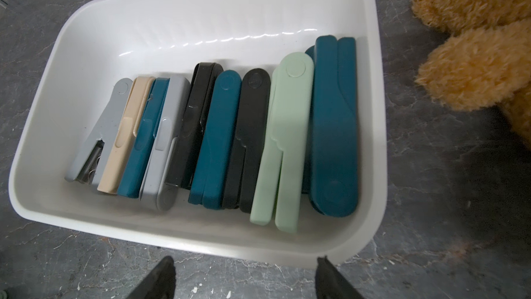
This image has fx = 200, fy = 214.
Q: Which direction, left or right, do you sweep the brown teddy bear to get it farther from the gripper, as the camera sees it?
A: Right
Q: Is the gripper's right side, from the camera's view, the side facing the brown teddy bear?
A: Yes
